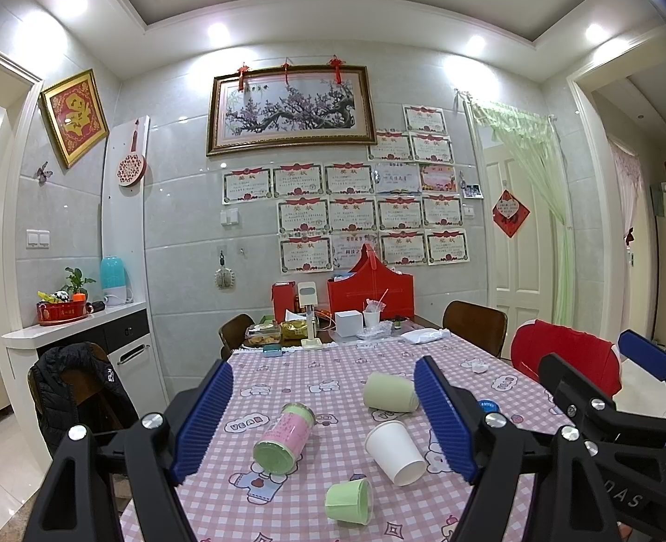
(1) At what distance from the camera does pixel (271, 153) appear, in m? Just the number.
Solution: 1.490
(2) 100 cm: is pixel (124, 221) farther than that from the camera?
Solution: Yes
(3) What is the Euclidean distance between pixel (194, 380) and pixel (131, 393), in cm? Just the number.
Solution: 43.6
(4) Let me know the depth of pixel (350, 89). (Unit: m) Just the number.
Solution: 1.497
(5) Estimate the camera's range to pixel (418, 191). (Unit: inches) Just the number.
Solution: 61.8
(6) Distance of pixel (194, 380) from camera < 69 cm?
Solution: No
